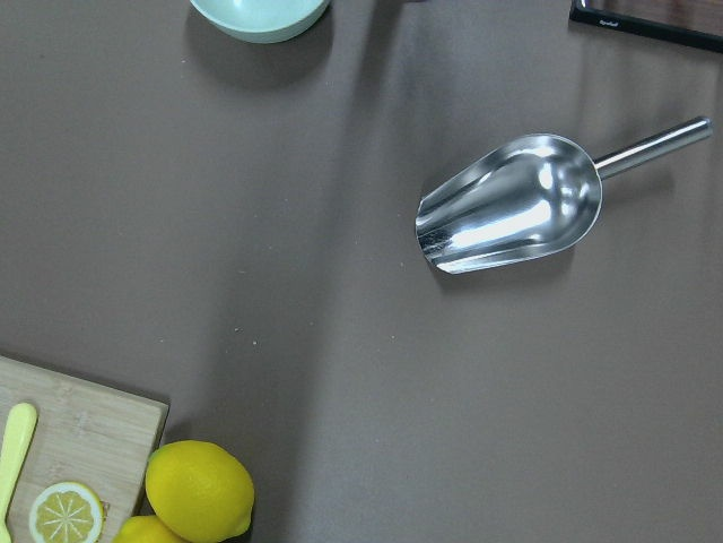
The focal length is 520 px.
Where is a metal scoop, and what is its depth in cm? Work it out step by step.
Position in the image: (525, 203)
Edges: (549, 135), (582, 236)
Apparent size = sqrt((582 - 549)^2 + (236 - 135)^2) = 106 px
Real size ≈ 8.5 cm
Depth = focal length * real size / apparent size = 520 * 8.5 / 106 = 41.7 cm
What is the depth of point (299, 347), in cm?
44.5
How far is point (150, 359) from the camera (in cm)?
44.6
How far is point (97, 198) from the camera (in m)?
0.46
